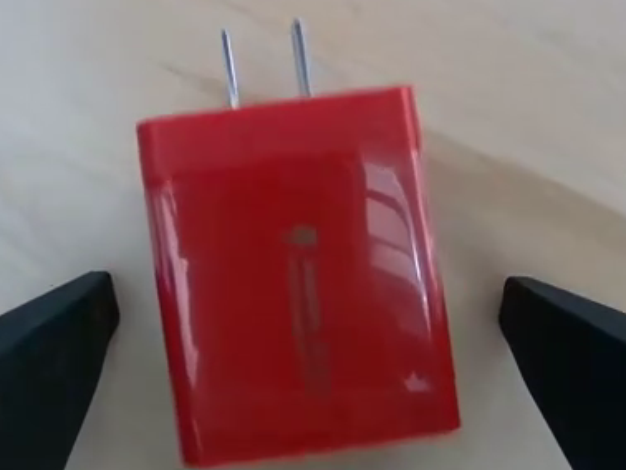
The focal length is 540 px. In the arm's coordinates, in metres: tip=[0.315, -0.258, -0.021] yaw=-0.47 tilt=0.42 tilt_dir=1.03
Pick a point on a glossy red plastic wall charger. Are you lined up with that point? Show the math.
Glossy red plastic wall charger: pixel (293, 275)
Where the gripper would land: (305, 297)
Error right in the picture ≈ -0.007 m
Error up in the picture ≈ 0.007 m
Picture right, in the arm's axes = (cos(yaw), sin(yaw)) = (cos(-0.47), sin(-0.47)) = (0.892, -0.453)
Picture up, in the arm's axes = (-sin(yaw), cos(yaw)) = (0.453, 0.892)
Move = error right × picture right + error up × picture up = -0.007 × (0.892, -0.453) + 0.007 × (0.453, 0.892) = (-0.003, 0.009) m
Goal = tip + move = (0.315, -0.258) + (-0.003, 0.009) = (0.312, -0.249) m
Distance to move = √((-0.003)² + 0.009²) = 0.009 m
Lined up (within 0.02 m)? 0.009 < 0.02, so yes
